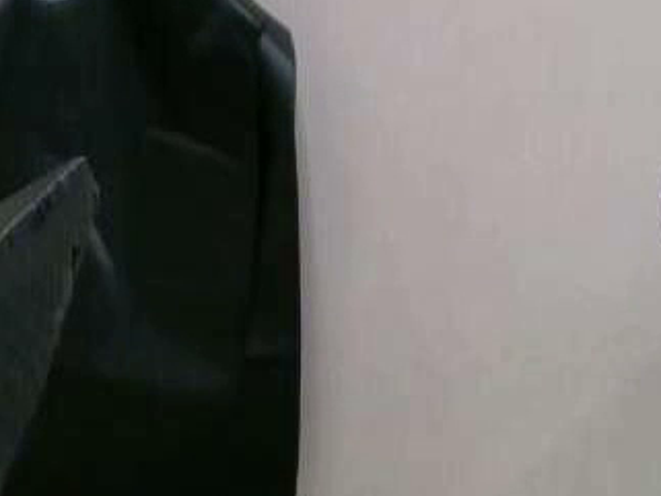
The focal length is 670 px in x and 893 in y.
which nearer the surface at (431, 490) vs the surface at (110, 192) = surface at (110, 192)
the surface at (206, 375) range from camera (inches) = 19.2
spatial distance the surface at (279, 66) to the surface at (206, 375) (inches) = 6.9
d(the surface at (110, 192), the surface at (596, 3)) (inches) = 13.8
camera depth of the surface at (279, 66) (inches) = 17.2
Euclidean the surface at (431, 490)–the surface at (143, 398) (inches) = 9.7
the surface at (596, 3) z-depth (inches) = 18.5
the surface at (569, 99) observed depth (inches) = 19.2
